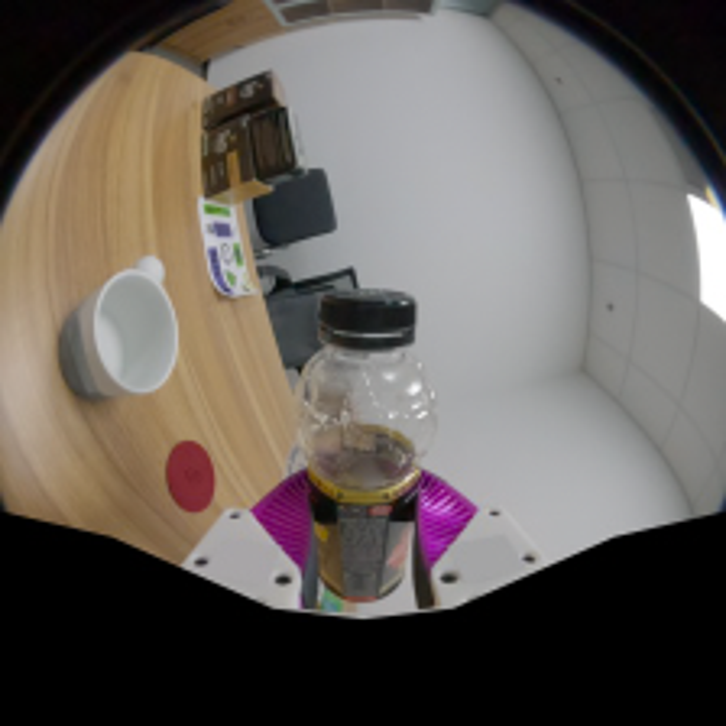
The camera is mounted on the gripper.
Compute the depth of the red round coaster @ column 196, row 474 in camera coordinates. I need it in centimetres.
Answer: 28.3
What is the distance between the camera and the white mug @ column 131, row 325 in centimetres?
Answer: 18.1
What is the Euclidean distance between the black cap @ column 367, row 319 and the small carton @ column 225, row 251 in centimetres?
Answer: 46.0
please estimate depth for the surface at column 296, row 209
I need it in centimetres.
Answer: 121.0
Please tell me the depth of the black cap @ column 367, row 319 as seen from the camera. I need it in centimetres.
Answer: 9.1
i need the depth for the small carton @ column 225, row 251
I need it in centimetres.
Answer: 43.3
